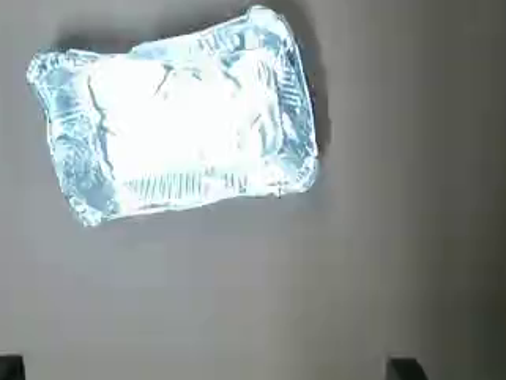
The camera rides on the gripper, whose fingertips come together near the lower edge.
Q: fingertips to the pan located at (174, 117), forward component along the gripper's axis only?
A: Approximately 15.6 in.
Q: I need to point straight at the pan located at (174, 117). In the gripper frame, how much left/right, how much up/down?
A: Left by 2.3 in and up by 1.9 in.
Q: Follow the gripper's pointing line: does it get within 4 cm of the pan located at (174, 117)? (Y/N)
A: N.
